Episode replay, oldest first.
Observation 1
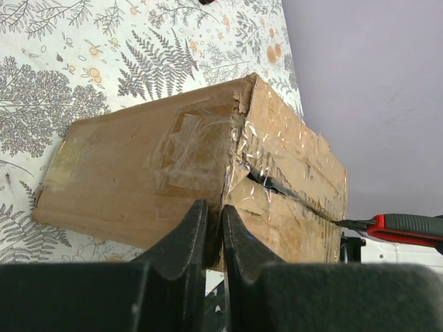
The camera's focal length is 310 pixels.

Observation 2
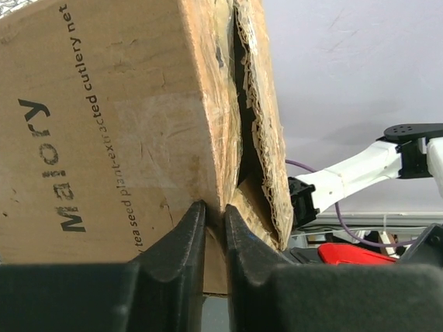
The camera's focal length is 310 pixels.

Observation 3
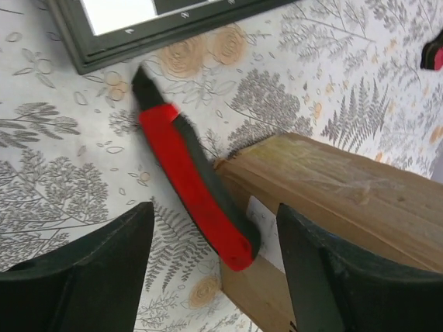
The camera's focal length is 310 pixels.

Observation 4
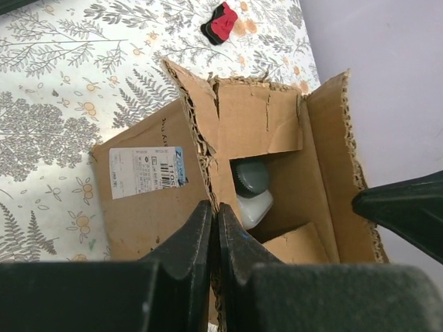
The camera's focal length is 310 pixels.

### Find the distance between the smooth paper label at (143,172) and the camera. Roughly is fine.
Looks like 0.23 m.

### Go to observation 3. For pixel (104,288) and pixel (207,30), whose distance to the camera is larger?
The farther one is pixel (207,30).

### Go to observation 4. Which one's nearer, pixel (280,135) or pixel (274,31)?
Pixel (280,135), it seems.

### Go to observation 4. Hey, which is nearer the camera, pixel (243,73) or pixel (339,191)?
Pixel (339,191) is closest.

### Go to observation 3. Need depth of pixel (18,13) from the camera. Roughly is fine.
Roughly 0.15 m.

